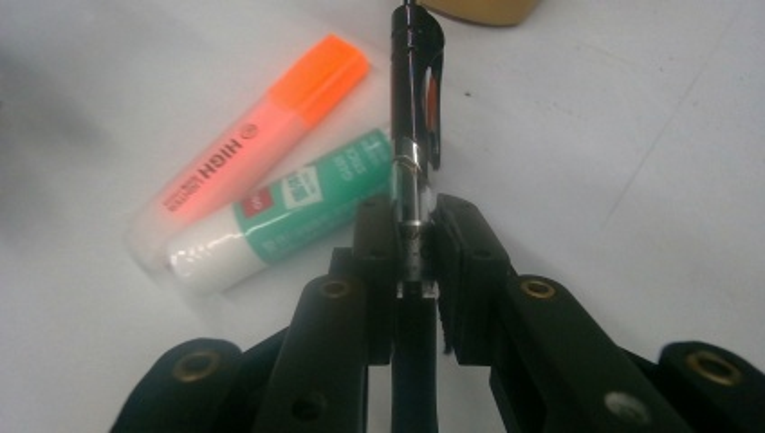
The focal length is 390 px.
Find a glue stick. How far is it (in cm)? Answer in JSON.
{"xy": [296, 210], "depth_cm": 12.9}
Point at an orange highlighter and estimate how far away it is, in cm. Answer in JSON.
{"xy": [226, 170], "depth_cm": 15.0}
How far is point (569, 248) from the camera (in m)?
0.136
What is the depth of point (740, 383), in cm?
5.4
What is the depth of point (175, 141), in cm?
17.7
